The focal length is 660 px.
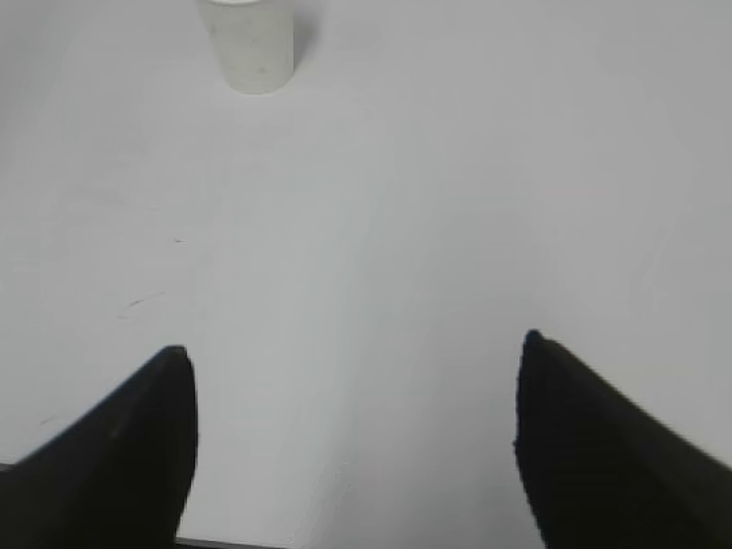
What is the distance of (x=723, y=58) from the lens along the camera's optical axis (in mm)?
485

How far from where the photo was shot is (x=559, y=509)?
0.339ft

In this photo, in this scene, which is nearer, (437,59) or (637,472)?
(637,472)

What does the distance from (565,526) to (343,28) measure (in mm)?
471

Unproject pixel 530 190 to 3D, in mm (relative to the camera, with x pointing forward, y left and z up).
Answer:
(418, -105, 53)

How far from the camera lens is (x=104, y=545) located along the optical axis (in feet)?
0.264

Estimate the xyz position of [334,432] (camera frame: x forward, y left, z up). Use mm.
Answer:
(333, 16, -79)

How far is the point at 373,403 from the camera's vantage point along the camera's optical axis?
34.1cm

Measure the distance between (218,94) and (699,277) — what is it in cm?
33.5

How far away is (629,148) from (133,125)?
13.17 inches

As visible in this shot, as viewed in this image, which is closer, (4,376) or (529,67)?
(4,376)

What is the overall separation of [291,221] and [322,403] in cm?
12.0

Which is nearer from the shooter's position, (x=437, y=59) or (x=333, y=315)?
(x=333, y=315)

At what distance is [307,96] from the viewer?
46.7cm

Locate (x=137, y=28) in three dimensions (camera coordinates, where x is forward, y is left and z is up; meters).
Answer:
(0.507, 0.177, 0.191)

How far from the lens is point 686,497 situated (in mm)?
74

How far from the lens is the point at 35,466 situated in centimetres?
8.0

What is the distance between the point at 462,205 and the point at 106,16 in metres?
0.326

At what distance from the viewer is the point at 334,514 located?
312 mm

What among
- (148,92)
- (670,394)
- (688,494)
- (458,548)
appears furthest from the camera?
(148,92)

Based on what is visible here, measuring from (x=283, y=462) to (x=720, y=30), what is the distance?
1.486 feet

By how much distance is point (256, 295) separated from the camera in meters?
0.376

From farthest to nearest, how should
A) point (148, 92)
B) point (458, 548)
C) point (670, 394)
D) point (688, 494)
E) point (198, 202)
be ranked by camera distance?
point (148, 92)
point (198, 202)
point (670, 394)
point (458, 548)
point (688, 494)
